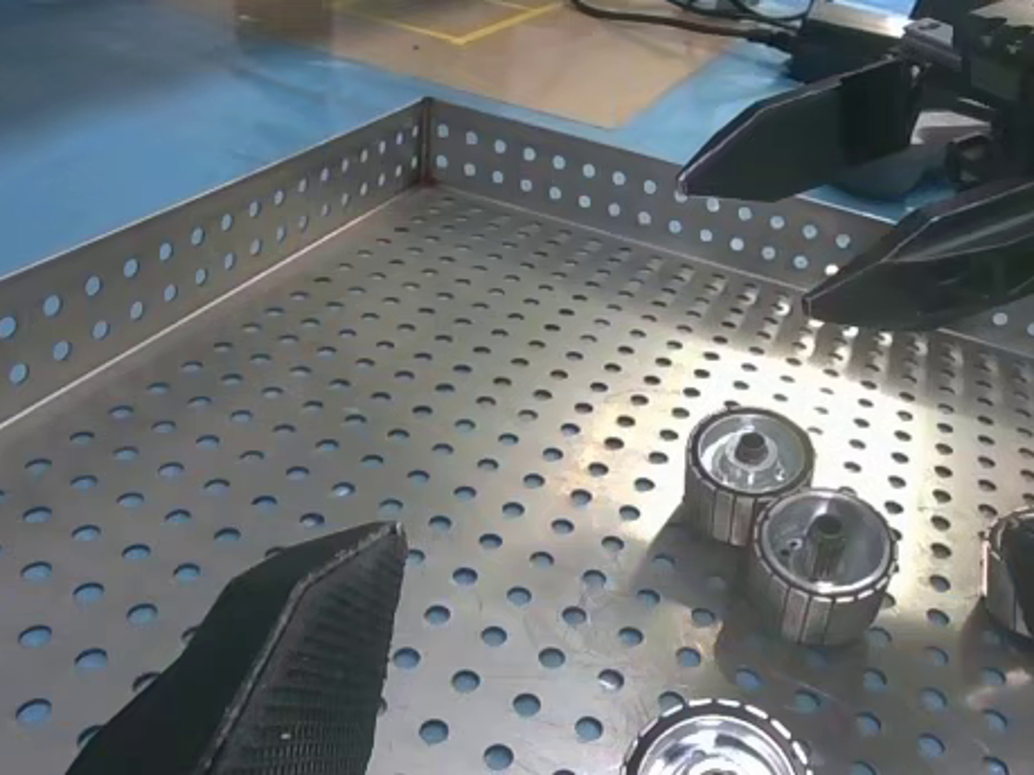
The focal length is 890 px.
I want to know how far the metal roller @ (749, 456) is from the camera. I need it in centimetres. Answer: 24.3 centimetres
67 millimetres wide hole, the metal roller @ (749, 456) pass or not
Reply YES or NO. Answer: YES
